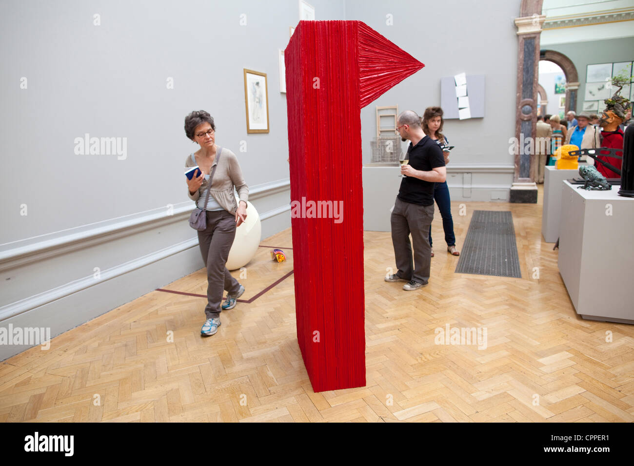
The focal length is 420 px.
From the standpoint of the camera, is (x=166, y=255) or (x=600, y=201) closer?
(x=600, y=201)

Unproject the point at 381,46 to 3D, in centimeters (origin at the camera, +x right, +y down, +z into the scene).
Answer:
(37, -107, 244)

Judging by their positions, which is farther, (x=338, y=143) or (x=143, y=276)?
(x=143, y=276)

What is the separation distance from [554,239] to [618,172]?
1775 millimetres

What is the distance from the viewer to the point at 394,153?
9.53m

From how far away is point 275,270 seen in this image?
16.7 ft

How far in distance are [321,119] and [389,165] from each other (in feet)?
17.6

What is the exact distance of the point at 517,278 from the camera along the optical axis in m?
4.42

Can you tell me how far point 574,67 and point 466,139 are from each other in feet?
28.9

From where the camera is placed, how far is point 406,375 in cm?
270

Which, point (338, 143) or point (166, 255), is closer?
point (338, 143)

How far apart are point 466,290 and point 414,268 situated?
56cm

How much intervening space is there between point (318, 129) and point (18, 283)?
2.69 m

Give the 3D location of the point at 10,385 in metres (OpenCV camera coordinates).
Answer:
(-2.02, 1.00, 2.79)

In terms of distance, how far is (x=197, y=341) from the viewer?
332cm

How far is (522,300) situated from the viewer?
384 cm

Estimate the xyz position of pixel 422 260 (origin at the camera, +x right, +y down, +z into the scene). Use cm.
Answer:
(106, 28, 427)

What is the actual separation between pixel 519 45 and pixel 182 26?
22.8 feet

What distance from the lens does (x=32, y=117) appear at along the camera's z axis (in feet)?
10.9

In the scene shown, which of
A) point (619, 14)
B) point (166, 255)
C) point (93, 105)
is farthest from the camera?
point (619, 14)

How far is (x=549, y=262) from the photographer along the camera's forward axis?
4891 millimetres

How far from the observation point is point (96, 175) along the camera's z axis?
3.88 meters

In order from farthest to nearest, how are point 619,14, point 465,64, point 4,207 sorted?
point 619,14
point 465,64
point 4,207
